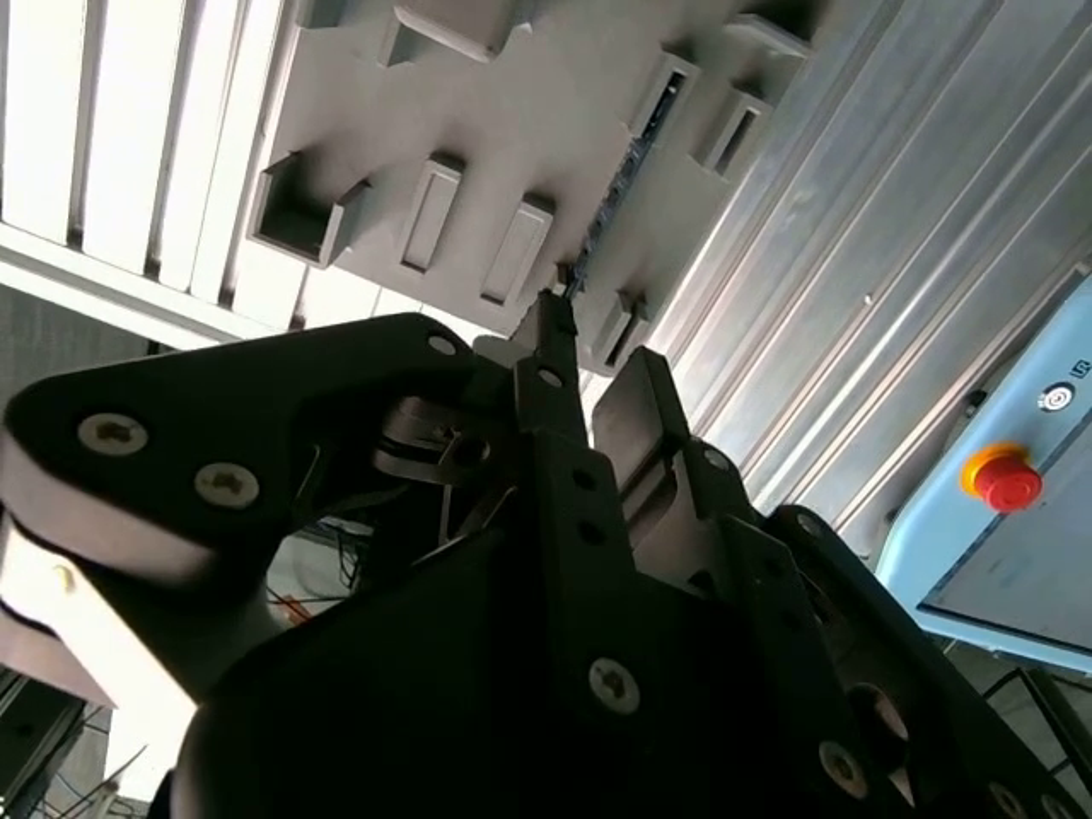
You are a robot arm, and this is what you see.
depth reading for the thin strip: 13 inches
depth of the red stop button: 14 inches
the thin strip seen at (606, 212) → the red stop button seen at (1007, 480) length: 10 inches
